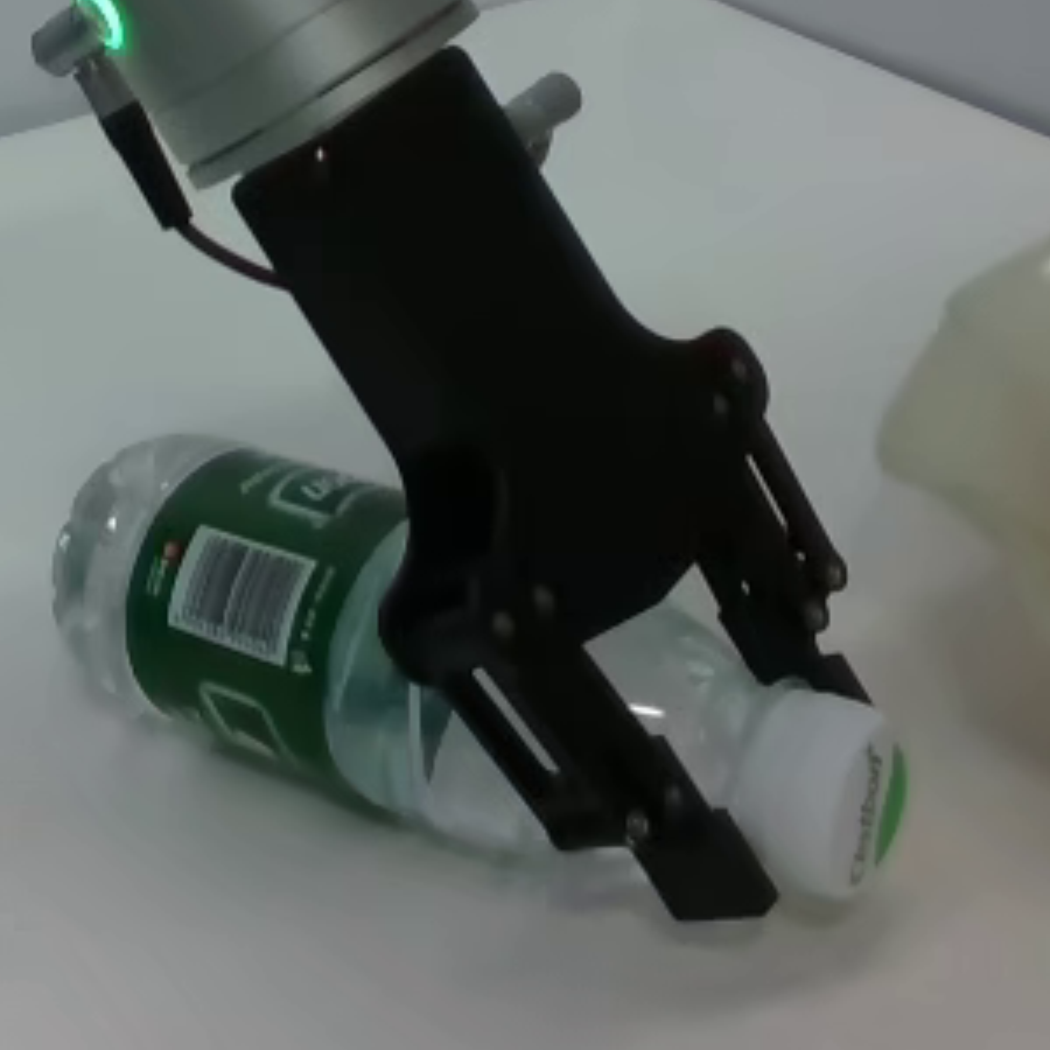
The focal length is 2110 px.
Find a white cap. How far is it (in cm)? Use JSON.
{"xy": [813, 803], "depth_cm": 35.2}
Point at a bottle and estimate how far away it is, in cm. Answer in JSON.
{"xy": [222, 568], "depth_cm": 42.7}
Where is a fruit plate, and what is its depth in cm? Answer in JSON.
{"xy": [1023, 407], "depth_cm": 45.0}
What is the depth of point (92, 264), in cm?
71.4
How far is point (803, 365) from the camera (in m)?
0.570
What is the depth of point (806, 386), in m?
0.560
